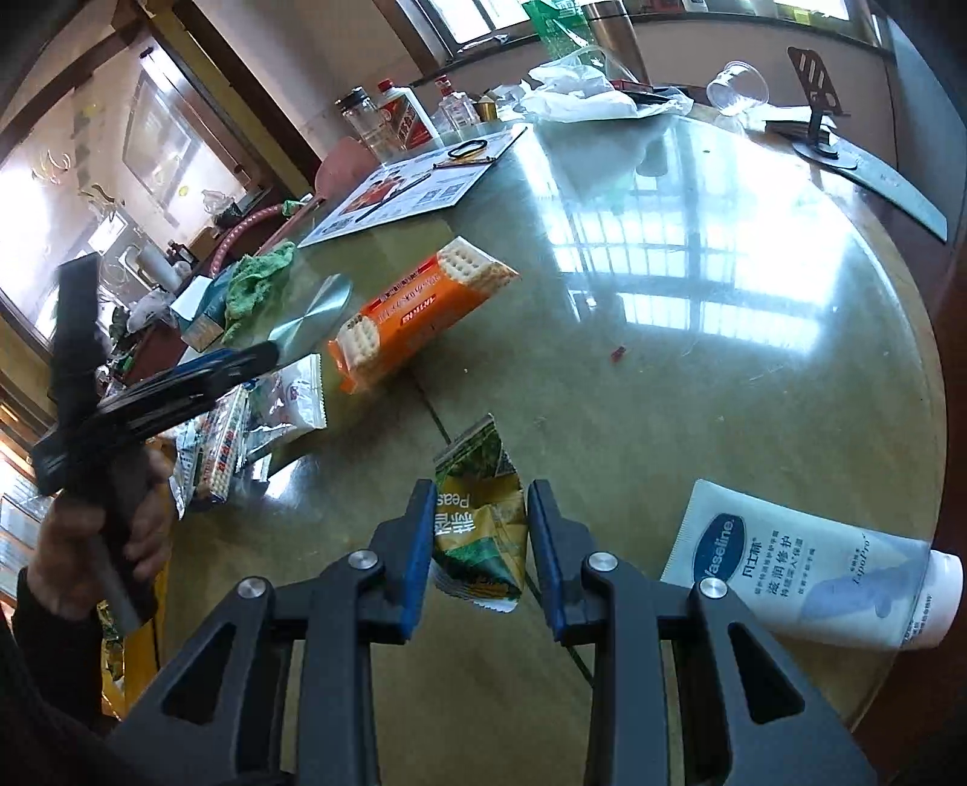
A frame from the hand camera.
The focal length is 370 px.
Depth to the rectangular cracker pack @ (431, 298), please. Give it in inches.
Depth: 8.4 in.

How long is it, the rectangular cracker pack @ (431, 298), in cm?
I'd put the rectangular cracker pack @ (431, 298) at 11.5 cm.

